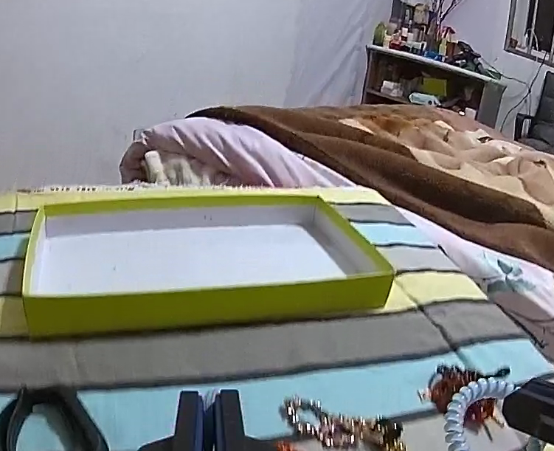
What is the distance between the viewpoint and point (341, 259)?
42.4 centimetres

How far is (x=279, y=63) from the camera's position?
191.3 cm

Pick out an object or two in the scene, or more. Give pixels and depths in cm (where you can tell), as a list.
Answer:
- cluttered shelf (427, 66): 241.7 cm
- gold chain bracelet (341, 427)
- black band (46, 440)
- brown blanket (545, 193): 89.1 cm
- shallow lime-green box (206, 308): 29.8 cm

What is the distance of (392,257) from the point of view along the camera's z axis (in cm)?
43.9

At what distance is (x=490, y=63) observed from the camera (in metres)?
2.363

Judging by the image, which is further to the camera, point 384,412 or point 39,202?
point 39,202

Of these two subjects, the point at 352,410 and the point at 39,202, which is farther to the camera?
the point at 39,202

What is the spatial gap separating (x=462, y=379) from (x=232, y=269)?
0.672 feet

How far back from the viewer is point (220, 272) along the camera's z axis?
37.3 centimetres

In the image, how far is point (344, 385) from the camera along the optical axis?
0.277m

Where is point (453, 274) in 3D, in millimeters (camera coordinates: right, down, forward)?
(180, 44, 434)

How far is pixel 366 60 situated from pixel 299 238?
227.0cm

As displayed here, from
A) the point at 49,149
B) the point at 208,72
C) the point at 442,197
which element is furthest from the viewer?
the point at 208,72

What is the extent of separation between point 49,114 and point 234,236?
106.5 centimetres

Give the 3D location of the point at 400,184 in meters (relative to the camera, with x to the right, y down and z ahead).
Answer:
(0.218, -0.076, 0.782)

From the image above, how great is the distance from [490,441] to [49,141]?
1.356m

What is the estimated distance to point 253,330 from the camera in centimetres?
31.1

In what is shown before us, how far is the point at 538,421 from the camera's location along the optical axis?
0.161 metres
